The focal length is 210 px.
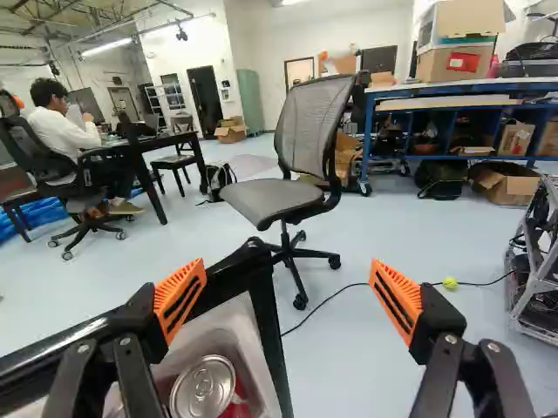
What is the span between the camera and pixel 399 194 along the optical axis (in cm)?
222.2

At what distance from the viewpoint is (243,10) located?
5.537 meters

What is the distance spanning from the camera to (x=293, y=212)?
2.964 ft

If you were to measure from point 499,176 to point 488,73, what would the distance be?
2.815 ft

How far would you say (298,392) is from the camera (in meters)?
0.770

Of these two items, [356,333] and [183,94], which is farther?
[183,94]

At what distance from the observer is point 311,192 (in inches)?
40.92

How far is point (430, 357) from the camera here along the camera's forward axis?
3.79 inches

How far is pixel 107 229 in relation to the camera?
74.44 inches

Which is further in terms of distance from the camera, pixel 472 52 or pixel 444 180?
pixel 444 180

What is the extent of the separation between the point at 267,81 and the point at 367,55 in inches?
117.41

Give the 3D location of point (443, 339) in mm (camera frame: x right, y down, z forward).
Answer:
(78, 60, 103)

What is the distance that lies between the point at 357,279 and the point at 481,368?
1220 mm

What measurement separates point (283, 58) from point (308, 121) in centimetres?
660.9

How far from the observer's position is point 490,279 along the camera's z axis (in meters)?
1.168

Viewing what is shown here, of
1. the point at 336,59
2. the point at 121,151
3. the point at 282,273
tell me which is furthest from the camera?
the point at 336,59

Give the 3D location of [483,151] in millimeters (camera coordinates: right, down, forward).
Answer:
(1748, -614, 1820)

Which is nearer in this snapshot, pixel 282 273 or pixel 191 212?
pixel 282 273

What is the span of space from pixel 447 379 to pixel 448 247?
170.4 centimetres

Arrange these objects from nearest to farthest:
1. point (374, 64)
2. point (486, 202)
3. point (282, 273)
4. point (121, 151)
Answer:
point (282, 273) → point (121, 151) → point (486, 202) → point (374, 64)

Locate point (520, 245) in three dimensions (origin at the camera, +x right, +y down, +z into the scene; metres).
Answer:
(1.294, 0.143, 1.124)

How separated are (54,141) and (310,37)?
6.703 metres

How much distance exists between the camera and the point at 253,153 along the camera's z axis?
4.638m
